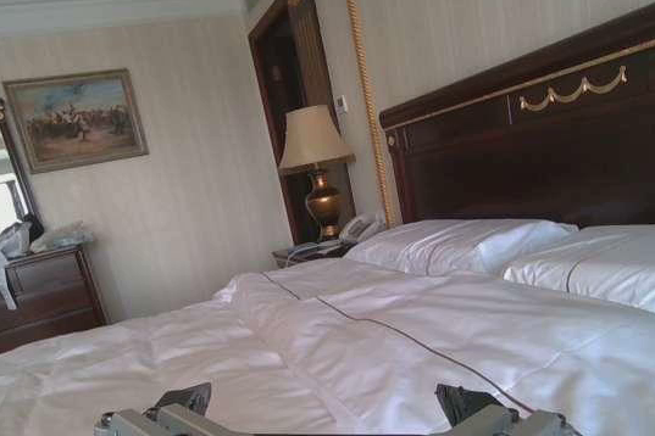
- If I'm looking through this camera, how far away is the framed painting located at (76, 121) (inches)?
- 132.4 in.
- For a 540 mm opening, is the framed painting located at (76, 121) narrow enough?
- No.
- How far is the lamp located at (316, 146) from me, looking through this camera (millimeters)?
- 2510 mm.
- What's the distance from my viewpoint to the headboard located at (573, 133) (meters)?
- 1.408 m.
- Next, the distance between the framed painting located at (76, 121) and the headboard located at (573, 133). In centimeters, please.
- 318.2 cm.
